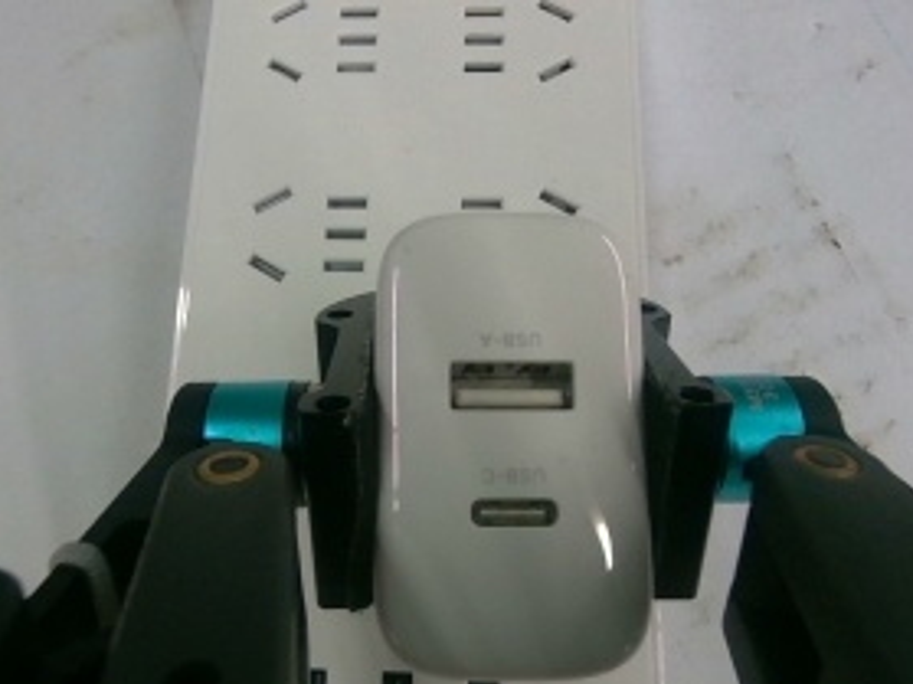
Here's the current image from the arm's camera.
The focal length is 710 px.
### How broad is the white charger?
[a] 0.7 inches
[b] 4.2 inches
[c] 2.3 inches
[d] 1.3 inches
d

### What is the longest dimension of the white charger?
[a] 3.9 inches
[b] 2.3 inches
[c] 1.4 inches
b

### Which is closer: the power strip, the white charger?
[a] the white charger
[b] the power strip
a

